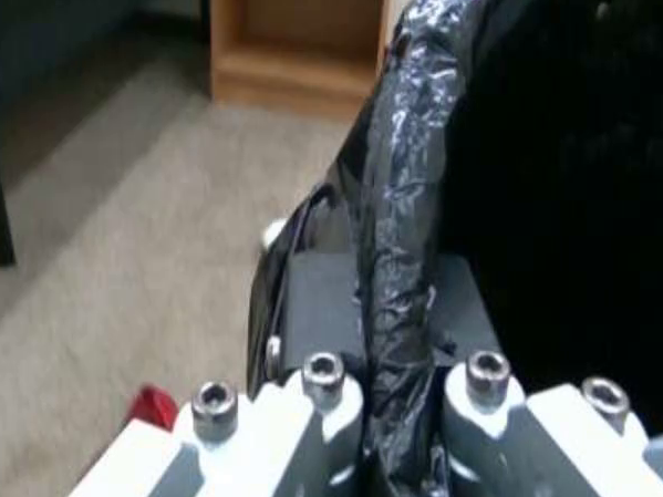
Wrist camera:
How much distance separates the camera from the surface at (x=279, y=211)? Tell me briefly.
The surface at (x=279, y=211) lies at roughly 96.0 centimeters from the camera.

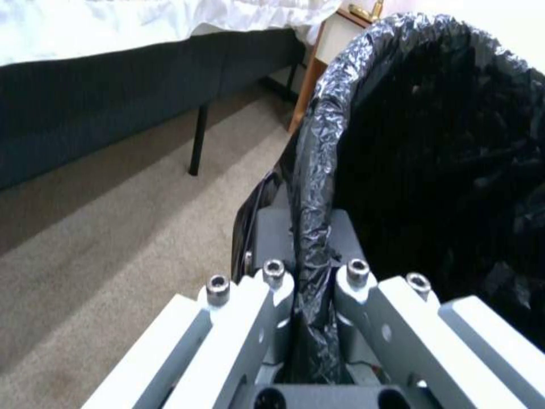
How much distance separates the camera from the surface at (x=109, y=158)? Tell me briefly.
The surface at (x=109, y=158) lies at roughly 70.2 centimeters from the camera.

